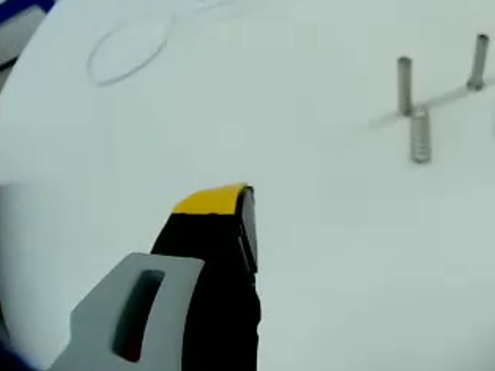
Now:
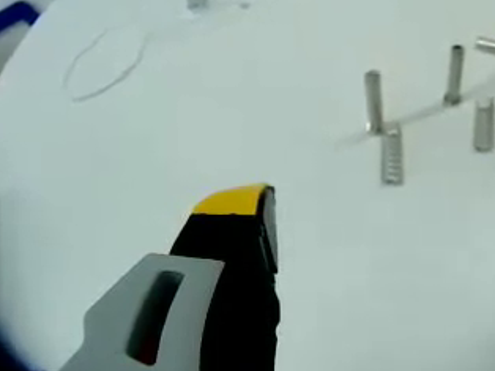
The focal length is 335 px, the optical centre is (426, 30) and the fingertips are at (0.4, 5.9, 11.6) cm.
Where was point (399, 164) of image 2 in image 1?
[426, 145]
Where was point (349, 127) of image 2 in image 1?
[376, 110]
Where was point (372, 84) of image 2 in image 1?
[404, 69]
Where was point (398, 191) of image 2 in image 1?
[423, 173]
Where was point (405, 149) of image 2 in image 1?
[432, 131]
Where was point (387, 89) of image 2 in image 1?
[416, 73]
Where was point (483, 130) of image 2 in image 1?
out of view
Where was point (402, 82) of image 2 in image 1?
[429, 67]
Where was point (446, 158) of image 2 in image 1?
[470, 141]
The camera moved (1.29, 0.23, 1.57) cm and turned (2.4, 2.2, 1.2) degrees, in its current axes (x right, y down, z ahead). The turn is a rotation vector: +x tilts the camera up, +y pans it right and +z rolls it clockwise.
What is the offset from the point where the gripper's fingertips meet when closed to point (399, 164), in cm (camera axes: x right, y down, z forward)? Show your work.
Match in image 1: (426, 145)
Lens distortion: too large to triangulate
Depth ~ 24.0 cm
Right of the camera ~ -2.1 cm
Down from the camera ~ 10.2 cm
Offset = (right, down, depth) - fingertips = (-2.1, 10.2, 24.0) - (0.4, 5.9, 11.6) = (-2.5, 4.3, 12.4) cm
Would the fingertips close on that exact spot? no
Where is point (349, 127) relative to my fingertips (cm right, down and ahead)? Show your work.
Match in image 1: (376, 110)
Lens distortion: too large to triangulate
Depth ~ 27.1 cm
Right of the camera ~ -6.6 cm
Down from the camera ~ 8.2 cm
Offset = (right, down, depth) - fingertips = (-6.6, 8.2, 27.1) - (0.4, 5.9, 11.6) = (-7.0, 2.3, 15.5) cm
Would the fingertips close on that exact spot? no
